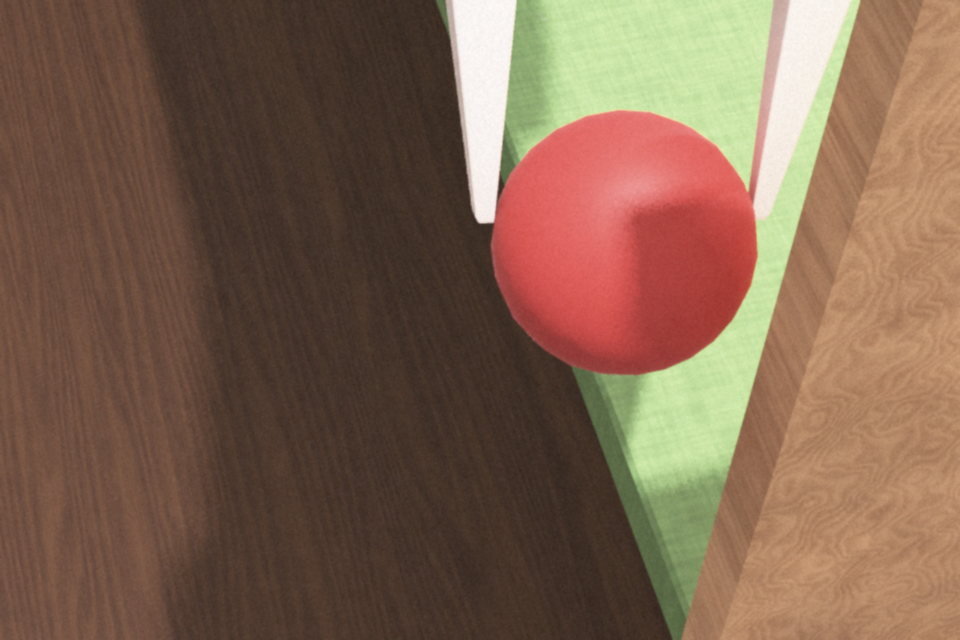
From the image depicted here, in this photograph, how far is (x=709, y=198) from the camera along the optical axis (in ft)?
1.62

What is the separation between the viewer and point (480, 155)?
50.2 cm

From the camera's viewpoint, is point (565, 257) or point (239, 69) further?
point (239, 69)

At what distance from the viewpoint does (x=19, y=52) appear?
1969 millimetres

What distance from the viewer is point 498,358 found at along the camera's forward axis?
1783 mm

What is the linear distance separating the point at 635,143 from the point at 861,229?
9.2 centimetres

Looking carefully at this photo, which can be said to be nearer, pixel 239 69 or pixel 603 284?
pixel 603 284

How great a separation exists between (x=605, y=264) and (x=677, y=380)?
0.23 m

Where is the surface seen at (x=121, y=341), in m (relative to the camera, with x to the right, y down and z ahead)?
(-0.326, 0.020, 1.780)

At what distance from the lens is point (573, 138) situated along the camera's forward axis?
0.50m

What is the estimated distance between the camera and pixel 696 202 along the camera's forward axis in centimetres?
49.1

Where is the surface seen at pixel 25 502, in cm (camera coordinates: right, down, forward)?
(-39.1, 15.7, 168.4)

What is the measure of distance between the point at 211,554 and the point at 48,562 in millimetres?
137

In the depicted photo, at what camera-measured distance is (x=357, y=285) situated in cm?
182.3

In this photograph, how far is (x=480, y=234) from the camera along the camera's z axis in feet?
6.11

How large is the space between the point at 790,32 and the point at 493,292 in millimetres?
1329

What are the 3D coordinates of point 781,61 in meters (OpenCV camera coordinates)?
(0.077, -0.066, 0.501)

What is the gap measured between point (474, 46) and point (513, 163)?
0.929 feet

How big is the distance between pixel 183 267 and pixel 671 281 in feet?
4.52

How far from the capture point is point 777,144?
1.688 ft

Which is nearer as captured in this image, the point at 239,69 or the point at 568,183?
the point at 568,183
